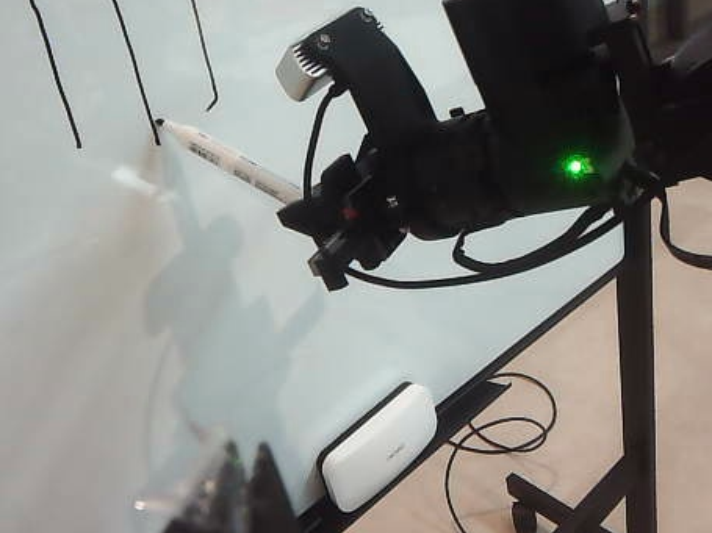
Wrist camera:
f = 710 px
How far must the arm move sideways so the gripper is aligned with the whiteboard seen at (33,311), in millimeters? left by 169
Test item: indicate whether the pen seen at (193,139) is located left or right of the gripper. left
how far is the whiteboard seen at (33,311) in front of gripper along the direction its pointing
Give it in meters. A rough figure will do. 0.29
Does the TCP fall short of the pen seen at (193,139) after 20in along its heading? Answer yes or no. no
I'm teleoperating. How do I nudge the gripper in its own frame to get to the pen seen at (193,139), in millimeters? left by 77, then down by 130, then forward by 376
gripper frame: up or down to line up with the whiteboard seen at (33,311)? down
